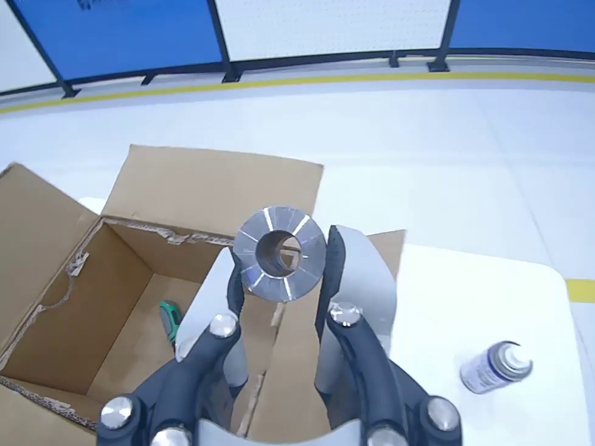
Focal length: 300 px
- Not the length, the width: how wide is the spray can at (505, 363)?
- Looks like 46 millimetres.
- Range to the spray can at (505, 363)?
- That's 303 millimetres.
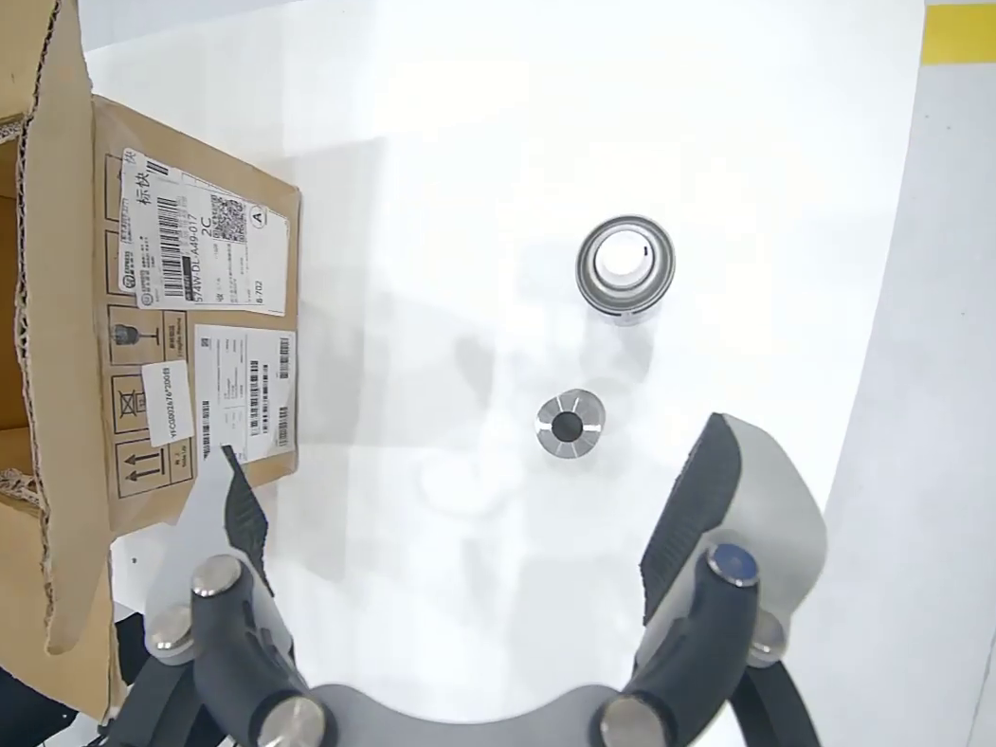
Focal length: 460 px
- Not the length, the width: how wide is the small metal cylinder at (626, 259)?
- Looks like 44 millimetres.
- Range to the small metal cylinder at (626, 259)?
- That's 191 millimetres.
